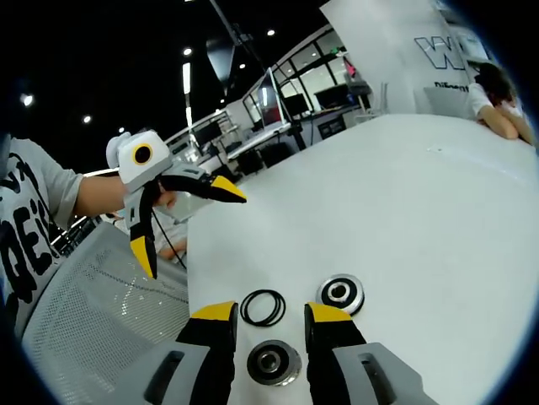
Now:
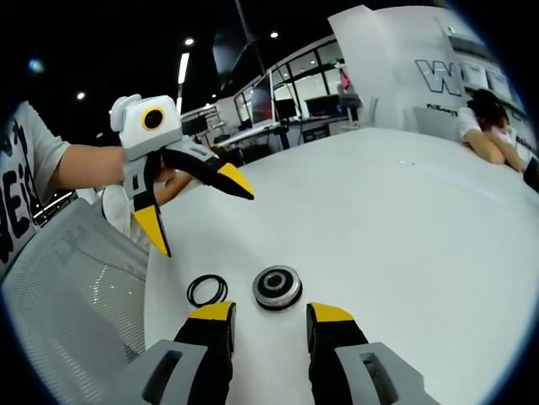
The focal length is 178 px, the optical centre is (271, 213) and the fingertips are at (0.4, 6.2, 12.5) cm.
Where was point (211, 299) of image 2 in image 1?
[270, 315]
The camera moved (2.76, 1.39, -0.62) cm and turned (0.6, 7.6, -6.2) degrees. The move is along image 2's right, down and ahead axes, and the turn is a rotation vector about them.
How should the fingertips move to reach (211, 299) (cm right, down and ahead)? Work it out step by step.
In image 1: (270, 315)
Lens distortion: too large to triangulate
Depth ≈ 15.9 cm
Right of the camera ≈ -6.0 cm
Down from the camera ≈ 8.6 cm
From the fingertips = (right, down, depth) - fingertips = (-6.0, 8.6, 15.9) - (0.4, 6.2, 12.5) = (-6.4, 2.4, 3.4) cm
Is that point where the fingertips would close? no
